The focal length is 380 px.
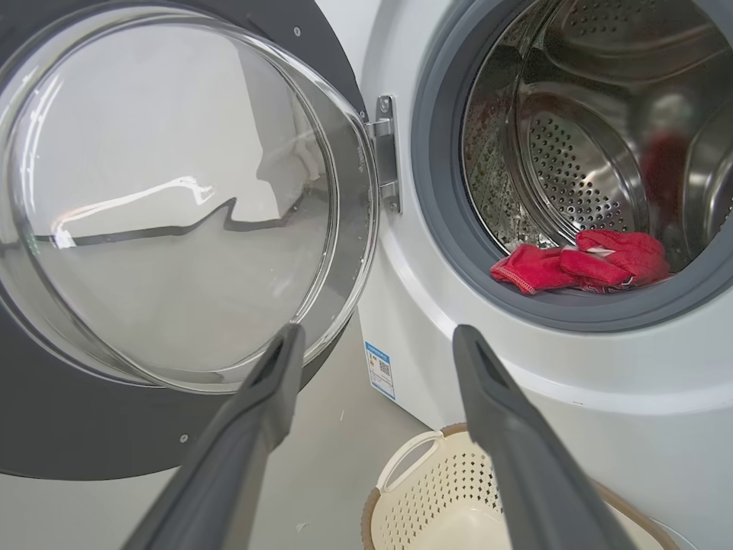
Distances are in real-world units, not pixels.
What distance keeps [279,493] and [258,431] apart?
615mm

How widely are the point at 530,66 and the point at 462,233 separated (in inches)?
15.38

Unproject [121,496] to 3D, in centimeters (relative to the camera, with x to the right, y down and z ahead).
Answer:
(-42.5, 38.1, 60.5)

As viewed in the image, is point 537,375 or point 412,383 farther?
point 412,383

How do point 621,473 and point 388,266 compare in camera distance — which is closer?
point 621,473

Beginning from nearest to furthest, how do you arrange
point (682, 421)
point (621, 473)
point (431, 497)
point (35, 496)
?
point (682, 421) < point (621, 473) < point (431, 497) < point (35, 496)

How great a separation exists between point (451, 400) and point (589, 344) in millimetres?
236

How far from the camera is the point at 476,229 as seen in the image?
1.648 ft

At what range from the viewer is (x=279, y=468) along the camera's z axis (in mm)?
624

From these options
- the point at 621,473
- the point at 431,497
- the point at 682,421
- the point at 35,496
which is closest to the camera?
the point at 682,421

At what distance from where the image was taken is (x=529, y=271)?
43.2 cm

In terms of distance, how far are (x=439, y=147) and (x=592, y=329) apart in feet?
0.858

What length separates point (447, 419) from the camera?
0.580m

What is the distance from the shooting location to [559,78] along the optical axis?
0.635 metres

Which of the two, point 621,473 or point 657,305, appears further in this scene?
point 621,473

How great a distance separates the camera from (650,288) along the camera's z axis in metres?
0.313

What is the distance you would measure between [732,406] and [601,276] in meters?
0.158

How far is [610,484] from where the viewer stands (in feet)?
1.251

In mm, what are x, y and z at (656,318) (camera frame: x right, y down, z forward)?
(244, 37, 309)

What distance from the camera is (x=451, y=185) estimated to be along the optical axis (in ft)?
1.602

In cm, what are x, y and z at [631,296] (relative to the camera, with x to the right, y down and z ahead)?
(23.5, 1.8, 32.9)

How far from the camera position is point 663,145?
0.549 m

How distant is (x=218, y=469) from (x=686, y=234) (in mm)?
715
